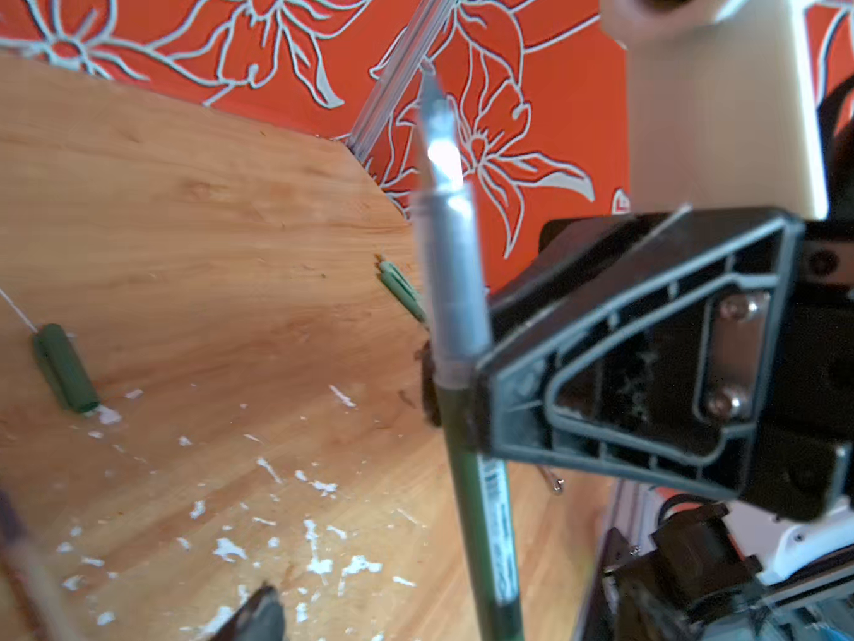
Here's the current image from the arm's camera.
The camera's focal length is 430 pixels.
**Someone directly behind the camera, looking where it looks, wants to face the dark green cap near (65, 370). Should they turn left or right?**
Left.

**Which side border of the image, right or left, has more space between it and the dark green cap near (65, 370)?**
Right.

